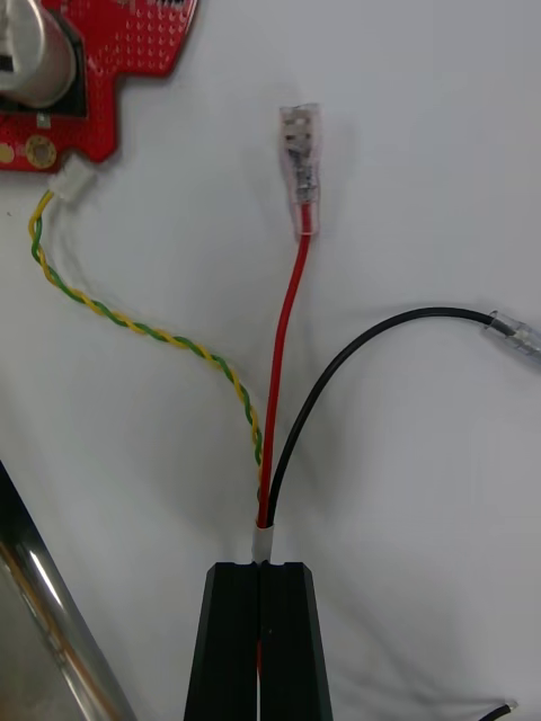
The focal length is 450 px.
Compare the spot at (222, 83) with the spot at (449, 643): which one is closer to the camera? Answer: spot at (222, 83)
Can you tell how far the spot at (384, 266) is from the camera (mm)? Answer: 94
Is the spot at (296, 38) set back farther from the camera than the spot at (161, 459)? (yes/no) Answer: No.
